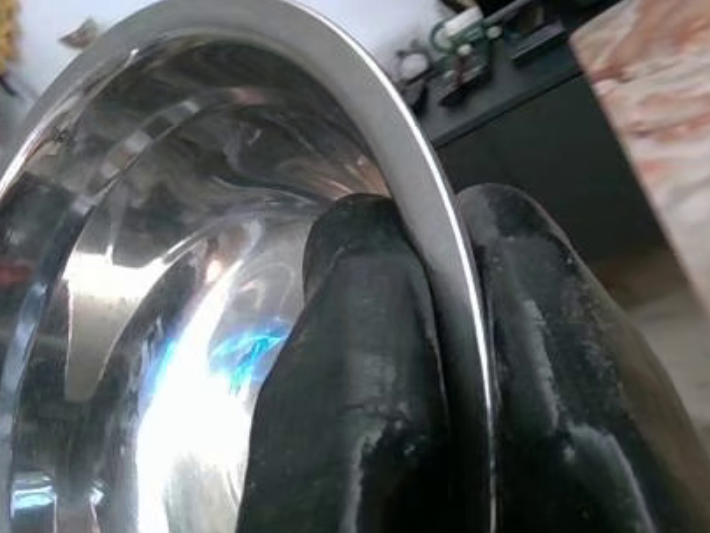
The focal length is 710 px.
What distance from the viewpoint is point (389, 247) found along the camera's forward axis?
0.072 m

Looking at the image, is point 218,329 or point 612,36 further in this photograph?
point 612,36

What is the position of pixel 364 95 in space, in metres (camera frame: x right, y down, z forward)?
(0.001, -0.020, 0.081)

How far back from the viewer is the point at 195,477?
159 millimetres

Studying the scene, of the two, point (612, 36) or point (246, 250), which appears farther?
point (612, 36)

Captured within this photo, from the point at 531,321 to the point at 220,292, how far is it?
0.109 m

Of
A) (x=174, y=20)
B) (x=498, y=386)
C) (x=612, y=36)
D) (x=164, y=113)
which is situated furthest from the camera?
(x=612, y=36)

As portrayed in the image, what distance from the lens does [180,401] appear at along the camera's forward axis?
6.49 inches

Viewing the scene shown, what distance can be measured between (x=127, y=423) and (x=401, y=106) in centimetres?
12.1

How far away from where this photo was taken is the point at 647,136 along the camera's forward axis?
44.3cm

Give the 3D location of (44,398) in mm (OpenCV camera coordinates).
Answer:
(-72, 31, 168)

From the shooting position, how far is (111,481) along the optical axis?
0.166 metres

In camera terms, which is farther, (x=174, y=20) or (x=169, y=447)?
(x=169, y=447)

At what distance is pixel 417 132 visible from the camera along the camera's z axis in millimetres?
75

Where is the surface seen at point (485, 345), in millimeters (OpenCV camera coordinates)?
(12, 7, 65)

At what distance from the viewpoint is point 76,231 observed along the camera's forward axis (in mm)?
163

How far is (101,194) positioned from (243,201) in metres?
0.033

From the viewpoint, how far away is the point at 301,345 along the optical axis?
6.3 cm

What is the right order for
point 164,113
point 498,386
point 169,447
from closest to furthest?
point 498,386 < point 164,113 < point 169,447

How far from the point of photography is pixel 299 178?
0.465 ft

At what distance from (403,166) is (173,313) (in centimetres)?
10.5
